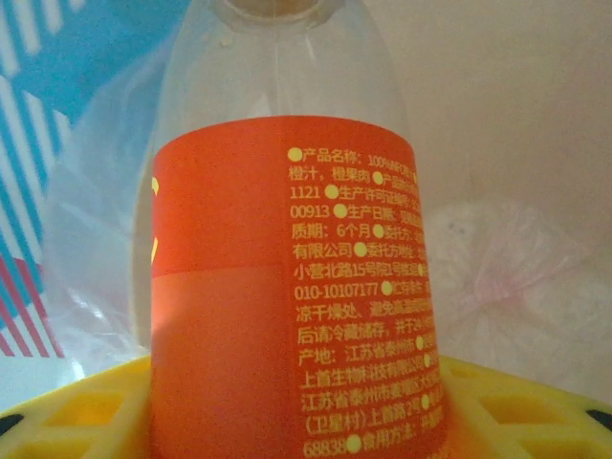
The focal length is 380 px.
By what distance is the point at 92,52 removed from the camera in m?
0.150

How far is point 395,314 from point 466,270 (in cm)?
31.9

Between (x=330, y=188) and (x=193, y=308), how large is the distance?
0.029 metres

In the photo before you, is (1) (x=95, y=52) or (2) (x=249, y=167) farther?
(1) (x=95, y=52)

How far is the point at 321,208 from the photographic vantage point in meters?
0.060

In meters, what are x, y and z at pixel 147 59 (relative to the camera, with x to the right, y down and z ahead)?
(-0.064, -0.072, 0.157)

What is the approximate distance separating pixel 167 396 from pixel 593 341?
1.166 feet

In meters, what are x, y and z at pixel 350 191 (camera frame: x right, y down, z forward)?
(0.008, -0.007, 0.063)

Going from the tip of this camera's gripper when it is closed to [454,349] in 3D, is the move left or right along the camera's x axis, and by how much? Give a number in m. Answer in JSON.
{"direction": "right", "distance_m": 0.141}

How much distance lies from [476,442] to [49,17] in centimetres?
18.5

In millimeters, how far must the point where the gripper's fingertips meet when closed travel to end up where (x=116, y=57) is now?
145

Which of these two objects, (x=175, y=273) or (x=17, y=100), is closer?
(x=175, y=273)

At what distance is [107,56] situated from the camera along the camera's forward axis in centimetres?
15.3

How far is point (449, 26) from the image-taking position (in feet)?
0.638

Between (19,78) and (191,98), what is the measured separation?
121mm

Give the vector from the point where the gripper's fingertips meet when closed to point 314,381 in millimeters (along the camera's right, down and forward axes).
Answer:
(1, -14, -39)

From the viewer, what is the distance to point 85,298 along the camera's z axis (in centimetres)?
12.2

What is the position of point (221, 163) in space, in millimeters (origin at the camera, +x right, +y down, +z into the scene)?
(-13, -11, 63)

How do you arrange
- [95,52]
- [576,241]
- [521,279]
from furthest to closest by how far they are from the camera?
[521,279] > [576,241] > [95,52]

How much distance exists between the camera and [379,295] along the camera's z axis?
0.061 metres

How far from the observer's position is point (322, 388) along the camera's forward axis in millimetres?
54

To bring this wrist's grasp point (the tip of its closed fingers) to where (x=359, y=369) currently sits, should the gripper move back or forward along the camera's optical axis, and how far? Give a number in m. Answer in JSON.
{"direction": "back", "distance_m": 0.036}

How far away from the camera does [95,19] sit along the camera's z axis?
14.3 centimetres

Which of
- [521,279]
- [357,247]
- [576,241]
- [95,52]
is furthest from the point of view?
[521,279]

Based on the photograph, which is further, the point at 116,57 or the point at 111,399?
the point at 116,57

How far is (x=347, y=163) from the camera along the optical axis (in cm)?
6.4
